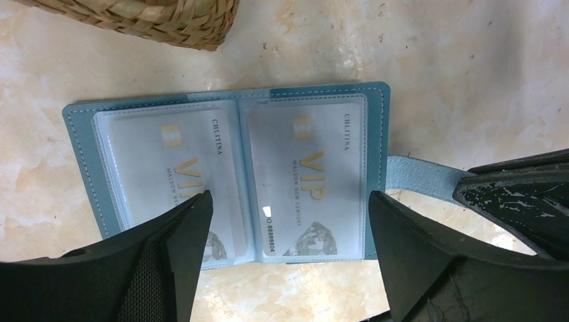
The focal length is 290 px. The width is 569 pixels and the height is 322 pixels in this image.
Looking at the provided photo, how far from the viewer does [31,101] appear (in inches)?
5.45

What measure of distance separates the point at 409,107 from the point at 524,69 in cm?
7.2

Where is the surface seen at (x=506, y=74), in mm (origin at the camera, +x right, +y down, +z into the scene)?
(125, -50, 165)

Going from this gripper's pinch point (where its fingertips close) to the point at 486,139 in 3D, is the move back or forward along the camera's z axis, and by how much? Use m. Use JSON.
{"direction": "forward", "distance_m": 0.028}

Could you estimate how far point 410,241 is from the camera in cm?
9.6

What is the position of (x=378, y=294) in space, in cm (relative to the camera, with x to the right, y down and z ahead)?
(6.3, 9.5, 20.5)

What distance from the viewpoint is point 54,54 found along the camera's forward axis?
0.13 m

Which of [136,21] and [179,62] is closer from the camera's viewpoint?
[136,21]

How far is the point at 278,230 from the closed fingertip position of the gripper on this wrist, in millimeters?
22

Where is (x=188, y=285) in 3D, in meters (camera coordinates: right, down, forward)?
(-0.040, 0.050, 0.115)

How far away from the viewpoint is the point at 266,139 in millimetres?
143

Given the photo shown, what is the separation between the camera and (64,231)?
16.1 centimetres

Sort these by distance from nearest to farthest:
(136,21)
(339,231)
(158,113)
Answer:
(136,21) → (158,113) → (339,231)

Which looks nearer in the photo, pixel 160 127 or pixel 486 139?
pixel 160 127

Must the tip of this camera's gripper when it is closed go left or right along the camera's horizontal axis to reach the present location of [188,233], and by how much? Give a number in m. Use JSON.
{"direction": "left", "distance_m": 0.040}

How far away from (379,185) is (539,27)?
12.5 cm

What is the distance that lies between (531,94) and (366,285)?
0.16 meters

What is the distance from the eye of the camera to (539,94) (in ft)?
0.56

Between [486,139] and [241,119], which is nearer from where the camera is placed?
[241,119]

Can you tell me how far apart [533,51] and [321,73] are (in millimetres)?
124

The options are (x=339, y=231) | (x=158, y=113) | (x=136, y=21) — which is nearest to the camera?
(x=136, y=21)

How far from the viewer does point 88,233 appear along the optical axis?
16.3cm

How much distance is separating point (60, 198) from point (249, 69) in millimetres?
123

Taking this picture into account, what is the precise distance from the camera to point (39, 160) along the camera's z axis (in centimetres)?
14.7

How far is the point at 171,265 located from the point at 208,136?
0.210 feet

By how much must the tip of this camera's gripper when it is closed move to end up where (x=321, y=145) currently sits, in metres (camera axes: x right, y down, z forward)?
(0.016, -0.027, -0.007)

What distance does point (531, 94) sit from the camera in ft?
0.56
